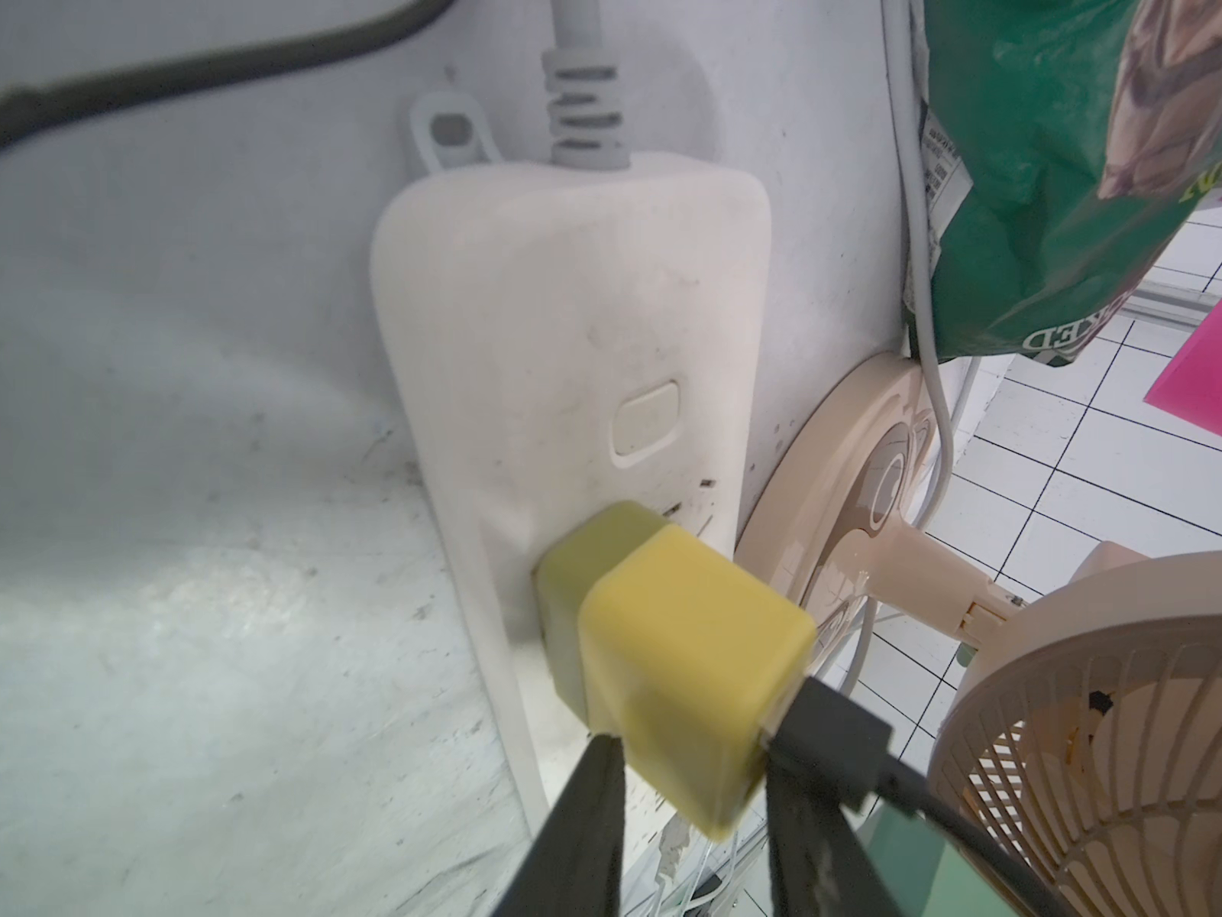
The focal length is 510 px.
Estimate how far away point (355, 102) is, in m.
0.062
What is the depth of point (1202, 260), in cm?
53.8
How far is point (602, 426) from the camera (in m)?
0.087
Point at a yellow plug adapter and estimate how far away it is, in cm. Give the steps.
Position in the image: (676, 644)
Edges: (534, 572), (766, 730)
Span in the image = √((766 − 534)² + (730 − 572)²) = 281 px
Physical span ≈ 4.4 cm
Distance from the camera = focal length × physical span ÷ span in the image = 510 × 4.4 ÷ 281 = 8.0 cm
